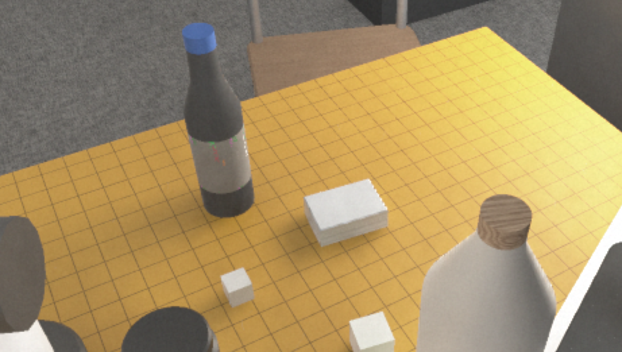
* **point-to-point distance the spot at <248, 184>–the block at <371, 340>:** 254 mm
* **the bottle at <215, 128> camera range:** 741 mm
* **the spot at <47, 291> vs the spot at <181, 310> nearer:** The spot at <181, 310>
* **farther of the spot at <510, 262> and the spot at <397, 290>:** The spot at <397, 290>
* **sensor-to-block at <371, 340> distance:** 656 mm
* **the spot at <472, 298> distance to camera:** 408 mm
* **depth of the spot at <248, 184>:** 821 mm
